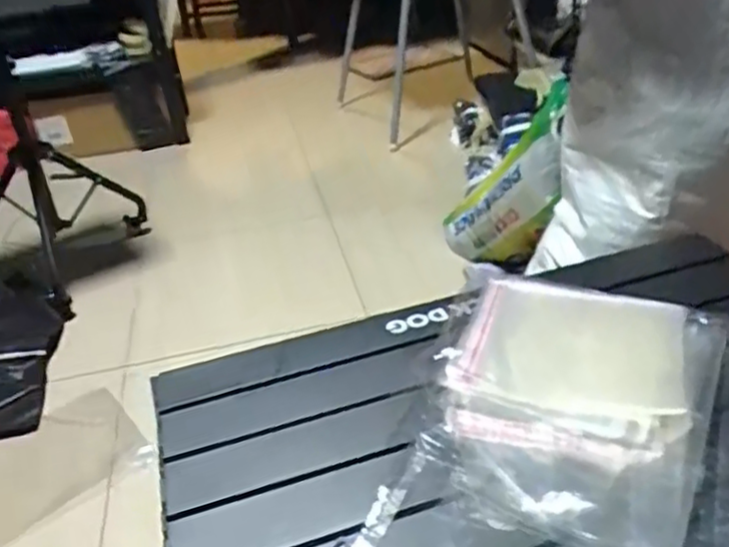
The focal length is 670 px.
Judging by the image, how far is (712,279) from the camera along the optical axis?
660 mm

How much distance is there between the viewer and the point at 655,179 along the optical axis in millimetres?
775

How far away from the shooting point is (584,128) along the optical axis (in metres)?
0.862

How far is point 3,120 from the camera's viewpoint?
2.022 meters

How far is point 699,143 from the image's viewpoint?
73.7 centimetres

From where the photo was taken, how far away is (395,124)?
7.757 feet

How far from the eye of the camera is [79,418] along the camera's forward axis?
4.165 ft

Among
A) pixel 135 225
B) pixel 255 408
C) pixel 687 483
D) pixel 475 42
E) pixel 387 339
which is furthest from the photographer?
pixel 475 42

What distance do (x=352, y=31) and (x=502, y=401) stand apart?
2166 millimetres

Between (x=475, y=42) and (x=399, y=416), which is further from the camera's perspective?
(x=475, y=42)

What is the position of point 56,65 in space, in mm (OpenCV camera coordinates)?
(-968, -653, 2099)

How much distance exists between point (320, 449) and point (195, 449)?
4.17 inches

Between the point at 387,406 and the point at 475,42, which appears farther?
the point at 475,42

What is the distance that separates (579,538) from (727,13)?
57.3cm

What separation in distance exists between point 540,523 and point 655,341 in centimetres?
21.4

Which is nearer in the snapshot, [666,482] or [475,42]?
[666,482]

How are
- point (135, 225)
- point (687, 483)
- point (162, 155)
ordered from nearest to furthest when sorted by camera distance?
point (687, 483) → point (135, 225) → point (162, 155)

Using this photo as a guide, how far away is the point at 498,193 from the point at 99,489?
88.3cm

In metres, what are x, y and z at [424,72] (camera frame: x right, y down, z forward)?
(0.211, -0.712, 2.369)

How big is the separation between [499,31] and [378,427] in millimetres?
2508

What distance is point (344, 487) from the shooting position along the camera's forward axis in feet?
1.621

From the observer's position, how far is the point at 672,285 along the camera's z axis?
2.202 feet

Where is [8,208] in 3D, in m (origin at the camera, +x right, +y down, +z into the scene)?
(-0.892, -0.162, 1.673)
